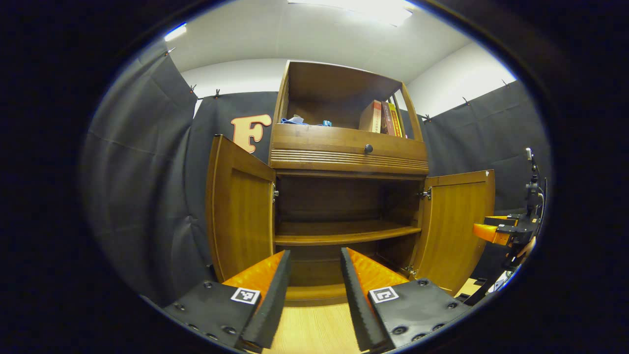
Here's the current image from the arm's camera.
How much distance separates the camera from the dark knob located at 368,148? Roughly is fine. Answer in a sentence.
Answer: The camera is separated from the dark knob located at 368,148 by 44 cm.
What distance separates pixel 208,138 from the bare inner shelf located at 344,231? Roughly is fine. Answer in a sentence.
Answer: The distance separating pixel 208,138 and the bare inner shelf located at 344,231 is roughly 101 cm.
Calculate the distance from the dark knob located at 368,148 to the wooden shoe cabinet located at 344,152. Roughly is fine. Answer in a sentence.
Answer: The distance separating the dark knob located at 368,148 and the wooden shoe cabinet located at 344,152 is roughly 8 cm.
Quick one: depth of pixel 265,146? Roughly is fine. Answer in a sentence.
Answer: From the lens, pixel 265,146 is about 89 cm away.
